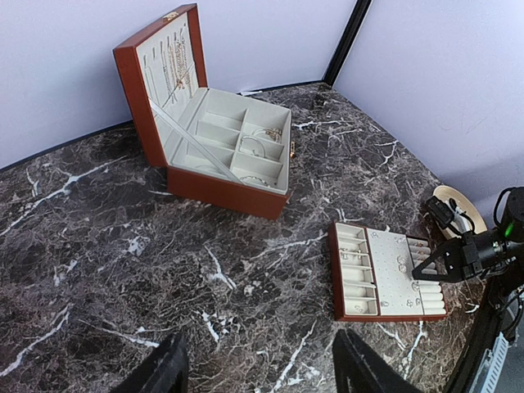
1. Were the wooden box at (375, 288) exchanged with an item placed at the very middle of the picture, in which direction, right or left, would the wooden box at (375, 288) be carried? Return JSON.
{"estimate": "left"}
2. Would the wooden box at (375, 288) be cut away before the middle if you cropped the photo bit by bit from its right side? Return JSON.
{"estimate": "yes"}
